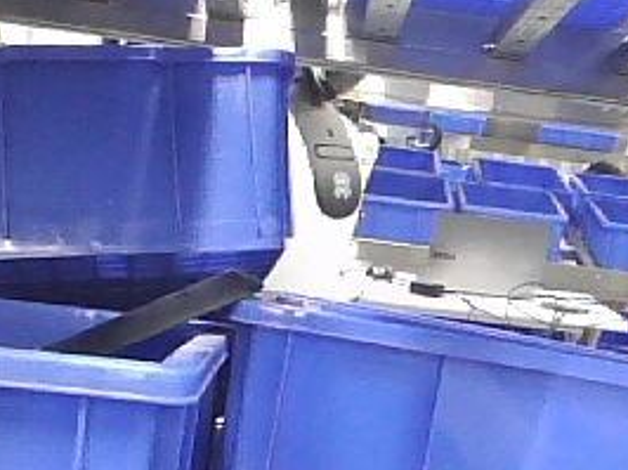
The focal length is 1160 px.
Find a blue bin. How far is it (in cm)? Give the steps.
Pixel: (105, 159)
Edge pixels: (71, 276), (75, 47)
Apparent span = √((75 - 71)² + (276 - 47)²) = 229 px
True span ≈ 19.2 cm
Depth = focal length × true span / apparent span = 1160 × 19.2 / 229 = 97.3 cm
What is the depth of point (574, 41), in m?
1.292
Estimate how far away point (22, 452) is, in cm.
48.3
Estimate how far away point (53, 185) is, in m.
0.959
